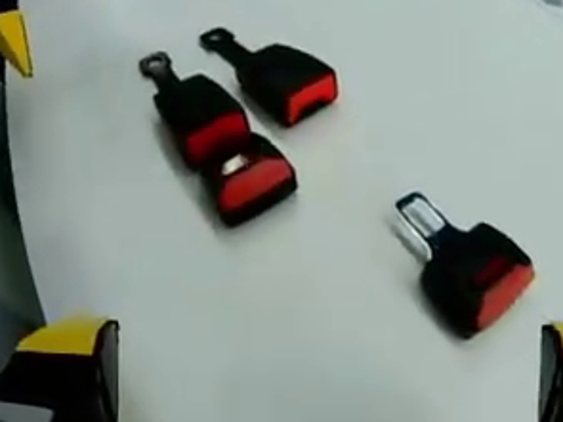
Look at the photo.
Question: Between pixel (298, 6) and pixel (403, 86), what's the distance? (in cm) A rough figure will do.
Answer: Around 17cm.

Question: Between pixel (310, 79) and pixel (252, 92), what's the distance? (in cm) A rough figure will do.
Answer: Around 5cm.

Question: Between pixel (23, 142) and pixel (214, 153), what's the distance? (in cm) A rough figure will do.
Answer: Around 20cm.

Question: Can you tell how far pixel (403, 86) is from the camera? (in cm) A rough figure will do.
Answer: It's 31cm away.

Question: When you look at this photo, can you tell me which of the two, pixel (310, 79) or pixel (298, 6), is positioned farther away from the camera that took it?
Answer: Pixel (298, 6) is the farther one.

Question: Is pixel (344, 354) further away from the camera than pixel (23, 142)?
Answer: No

